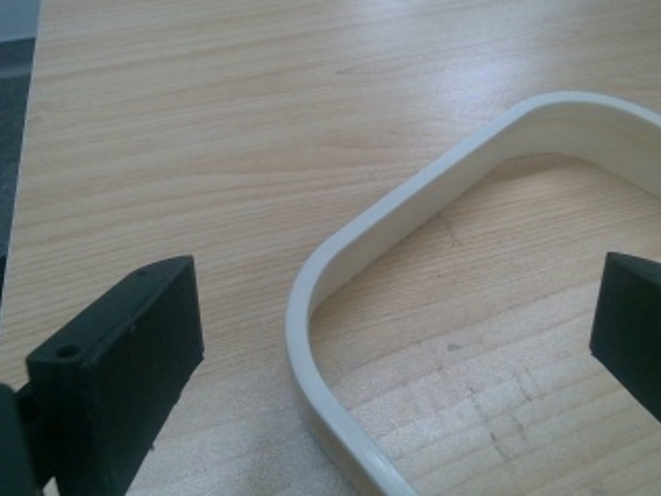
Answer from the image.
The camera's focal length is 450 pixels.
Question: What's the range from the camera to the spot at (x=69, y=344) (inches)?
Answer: 2.4 inches

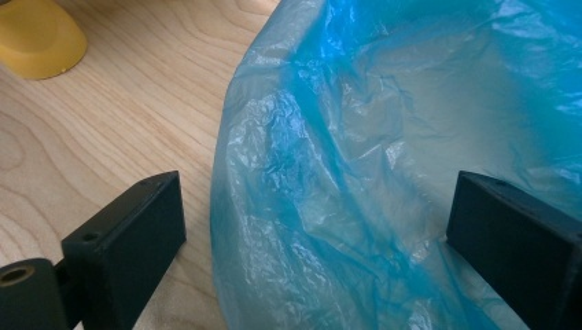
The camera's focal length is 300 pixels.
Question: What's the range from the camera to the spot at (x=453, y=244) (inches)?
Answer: 3.4 inches

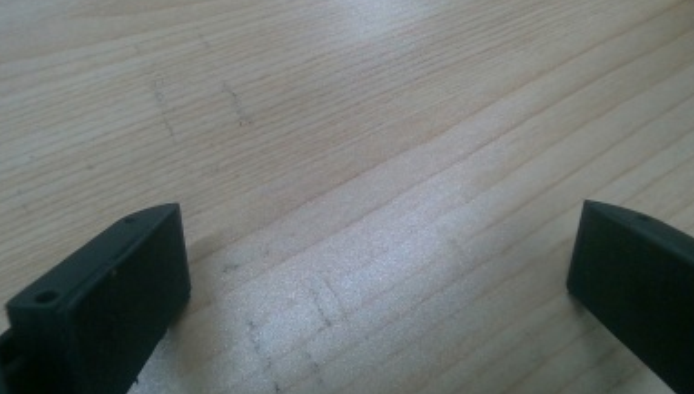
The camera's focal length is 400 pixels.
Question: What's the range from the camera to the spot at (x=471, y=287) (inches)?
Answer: 3.8 inches

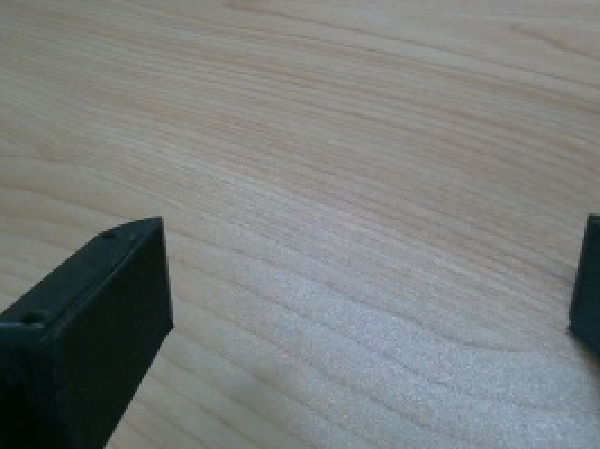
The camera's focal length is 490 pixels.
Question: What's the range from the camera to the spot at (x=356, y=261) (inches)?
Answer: 4.8 inches

